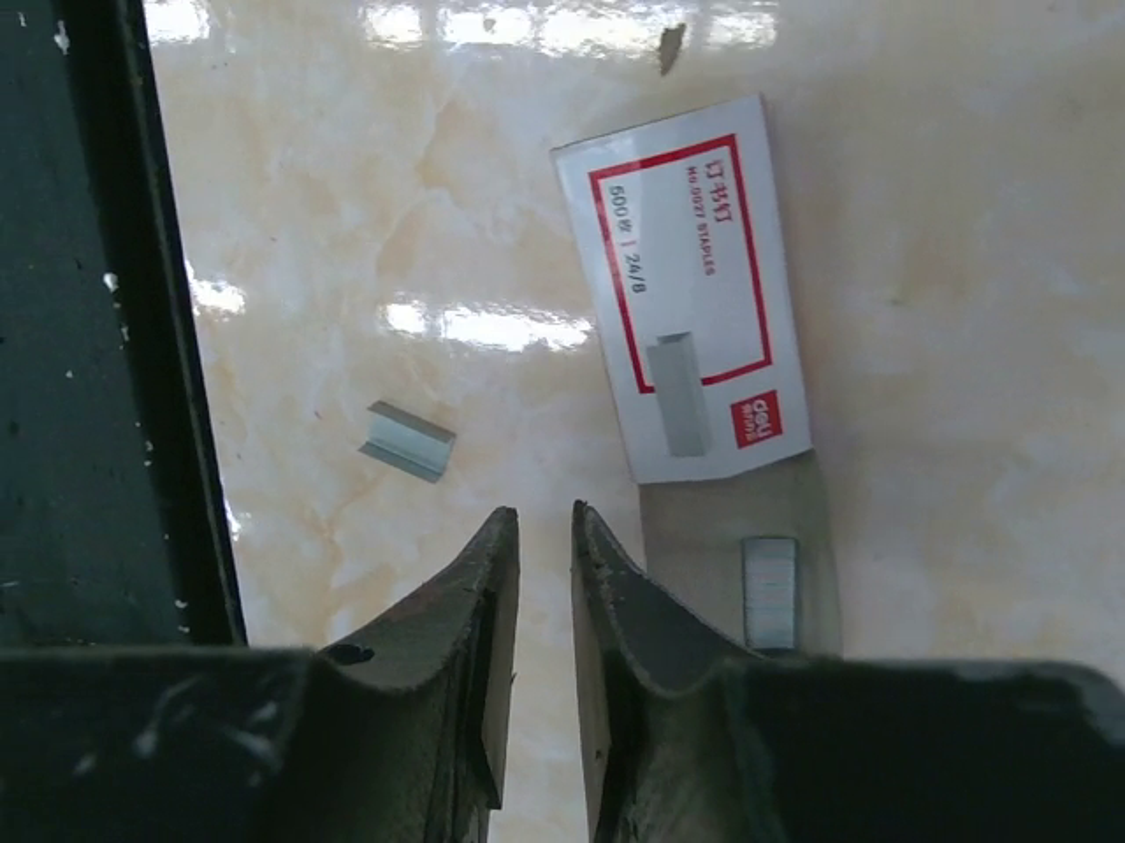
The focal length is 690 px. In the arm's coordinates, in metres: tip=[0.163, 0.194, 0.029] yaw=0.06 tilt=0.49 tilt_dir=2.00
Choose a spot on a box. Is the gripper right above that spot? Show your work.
Box: pixel (670, 197)
Where the gripper would land: (562, 475)
Error right in the image ≈ 0.022 m
Error up in the image ≈ 0.068 m
Image right, in the arm's axes = (cos(yaw), sin(yaw)) = (cos(0.06), sin(0.06)) = (0.998, 0.060)
Image up, in the arm's axes = (-sin(yaw), cos(yaw)) = (-0.060, 0.998)
Move = error right × image right + error up × image up = 0.022 × (0.998, 0.060) + 0.068 × (-0.060, 0.998) = (0.018, 0.069) m
Target = tip + move = (0.163, 0.194) + (0.018, 0.069) = (0.181, 0.263) m
Distance to move = √(0.018² + 0.069²) = 0.071 m
Lined up (within 0.02 m)? 0.071 ≥ 0.02, so no
